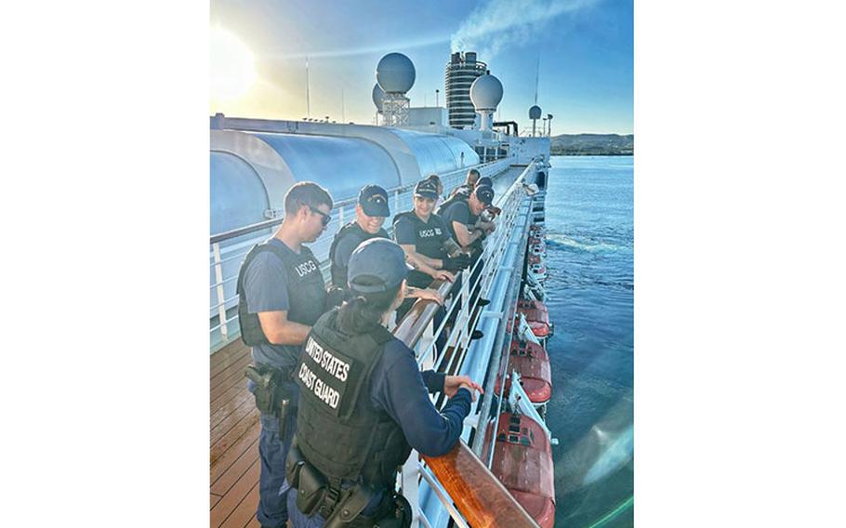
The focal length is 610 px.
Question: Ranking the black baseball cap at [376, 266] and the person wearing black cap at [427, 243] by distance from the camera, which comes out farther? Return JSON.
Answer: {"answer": "person wearing black cap"}

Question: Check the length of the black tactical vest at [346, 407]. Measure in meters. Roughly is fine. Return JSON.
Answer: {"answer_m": 0.5}

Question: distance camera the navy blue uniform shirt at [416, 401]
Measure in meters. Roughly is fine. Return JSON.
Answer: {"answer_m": 1.8}

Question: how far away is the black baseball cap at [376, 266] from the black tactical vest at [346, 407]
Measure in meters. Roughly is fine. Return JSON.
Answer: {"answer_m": 0.4}

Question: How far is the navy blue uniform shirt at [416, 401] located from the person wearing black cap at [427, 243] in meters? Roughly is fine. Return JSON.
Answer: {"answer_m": 2.0}

